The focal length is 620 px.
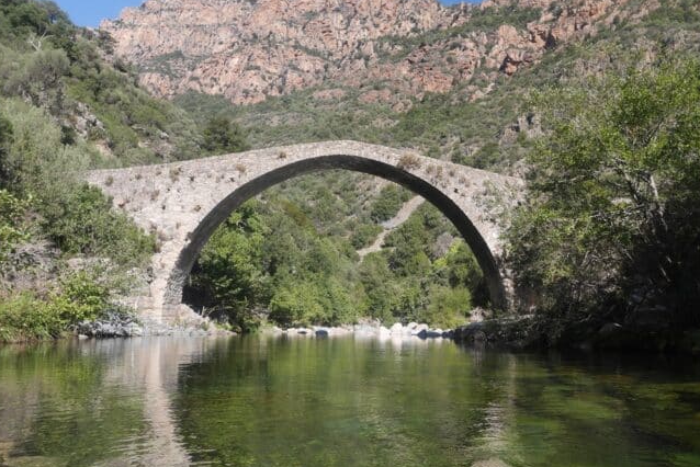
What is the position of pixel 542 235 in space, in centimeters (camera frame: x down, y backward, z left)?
(3, -1203, -377)

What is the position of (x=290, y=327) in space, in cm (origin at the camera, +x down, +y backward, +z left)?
(476, -3197, 303)

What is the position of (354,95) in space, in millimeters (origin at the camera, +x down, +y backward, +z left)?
(-16174, -72698, -592)

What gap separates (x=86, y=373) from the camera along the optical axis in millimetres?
7982

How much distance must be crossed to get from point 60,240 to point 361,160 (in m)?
9.23

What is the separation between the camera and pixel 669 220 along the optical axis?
10.9 m

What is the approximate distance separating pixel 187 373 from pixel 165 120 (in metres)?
39.3

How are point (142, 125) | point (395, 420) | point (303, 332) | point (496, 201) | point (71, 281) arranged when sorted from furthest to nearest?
point (142, 125) > point (303, 332) > point (496, 201) > point (71, 281) > point (395, 420)

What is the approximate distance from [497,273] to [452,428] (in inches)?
609

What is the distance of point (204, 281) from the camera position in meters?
25.6

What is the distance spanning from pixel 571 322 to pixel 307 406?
9156mm

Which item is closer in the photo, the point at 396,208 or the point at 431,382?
the point at 431,382

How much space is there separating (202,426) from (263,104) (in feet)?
255

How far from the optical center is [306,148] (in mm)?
20090

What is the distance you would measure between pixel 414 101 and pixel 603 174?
57.2 meters

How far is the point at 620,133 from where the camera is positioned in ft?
35.9

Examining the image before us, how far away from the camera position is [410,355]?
1316 centimetres

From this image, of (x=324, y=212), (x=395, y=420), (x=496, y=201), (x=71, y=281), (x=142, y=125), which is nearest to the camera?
(x=395, y=420)

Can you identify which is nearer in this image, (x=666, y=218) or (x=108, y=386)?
(x=108, y=386)

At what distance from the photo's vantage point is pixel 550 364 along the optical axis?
32.9 ft

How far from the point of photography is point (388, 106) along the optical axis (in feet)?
222

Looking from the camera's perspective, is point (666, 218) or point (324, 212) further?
point (324, 212)

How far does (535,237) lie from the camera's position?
43.1 feet
